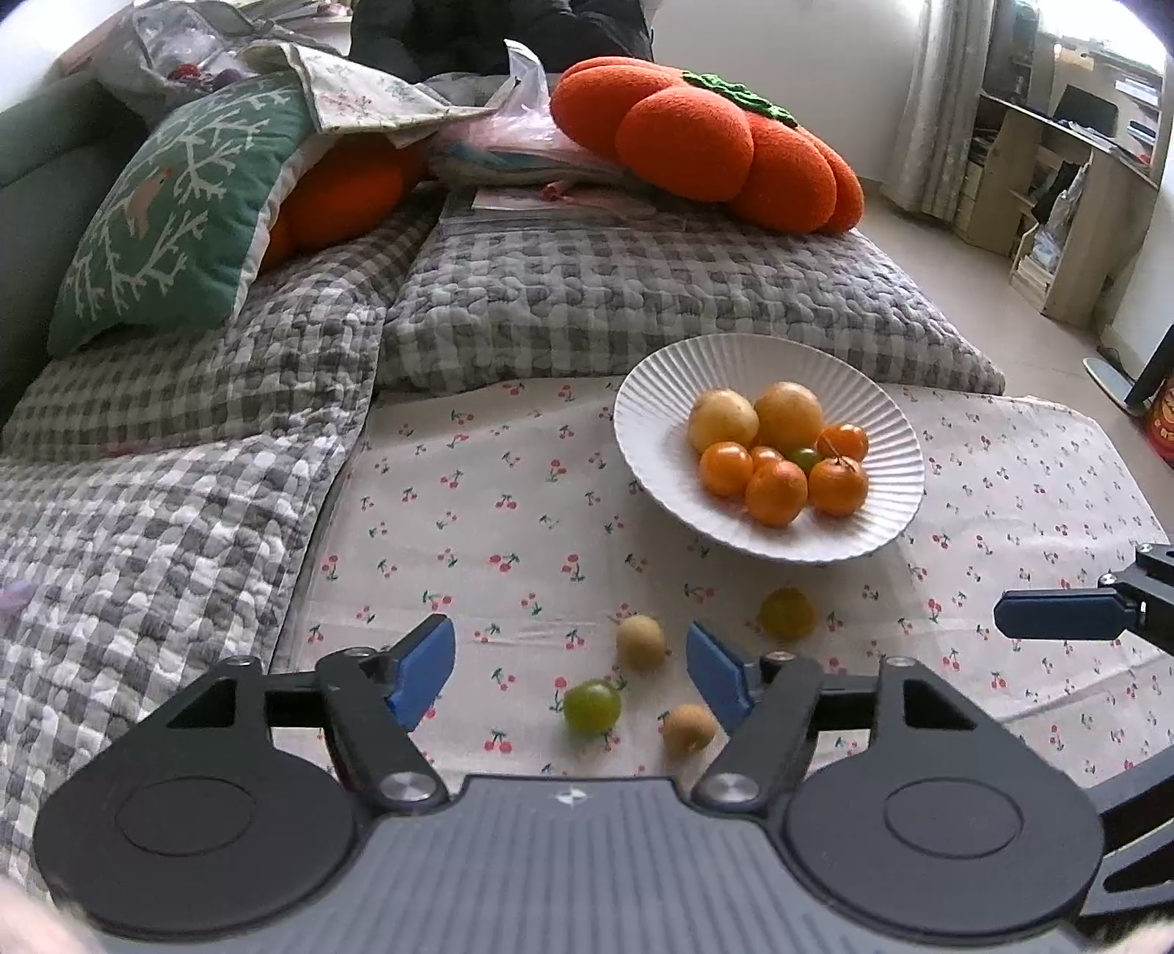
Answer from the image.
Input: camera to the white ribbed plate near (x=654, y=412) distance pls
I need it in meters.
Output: 0.361 m, roughly.
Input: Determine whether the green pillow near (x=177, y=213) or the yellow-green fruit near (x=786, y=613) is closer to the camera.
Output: The yellow-green fruit, by the look of it.
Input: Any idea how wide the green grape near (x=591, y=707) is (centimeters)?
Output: Around 2.9 cm, I'd say.
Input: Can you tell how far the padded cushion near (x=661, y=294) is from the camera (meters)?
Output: The padded cushion near (x=661, y=294) sits about 0.412 m away.
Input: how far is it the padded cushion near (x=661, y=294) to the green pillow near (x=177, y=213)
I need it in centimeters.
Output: 42.5 cm or so.
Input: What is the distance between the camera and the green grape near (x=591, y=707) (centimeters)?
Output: I'd estimate 24.7 cm.
